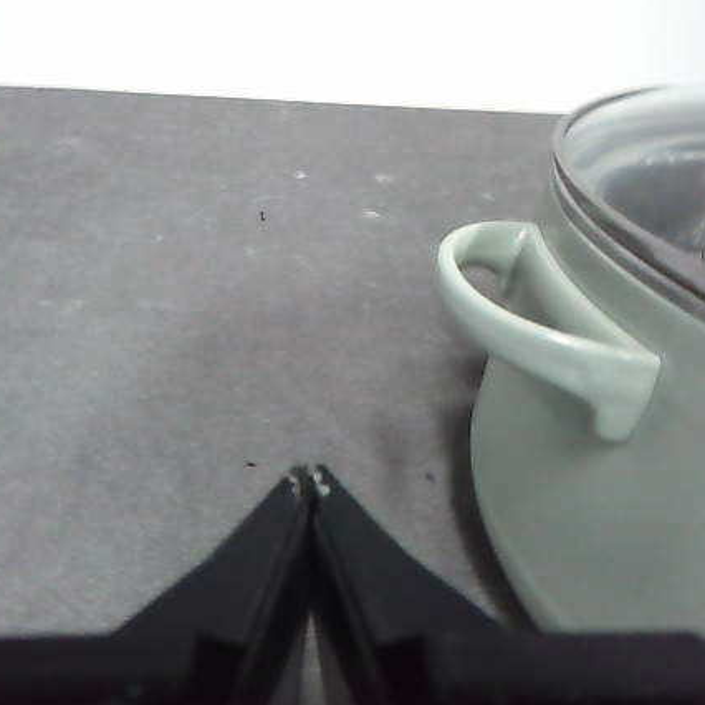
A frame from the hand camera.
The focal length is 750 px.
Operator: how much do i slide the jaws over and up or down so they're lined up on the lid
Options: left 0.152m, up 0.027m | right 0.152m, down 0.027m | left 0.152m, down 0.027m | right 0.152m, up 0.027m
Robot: right 0.152m, up 0.027m
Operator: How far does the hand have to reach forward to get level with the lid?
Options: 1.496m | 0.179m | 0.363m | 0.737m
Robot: 0.179m
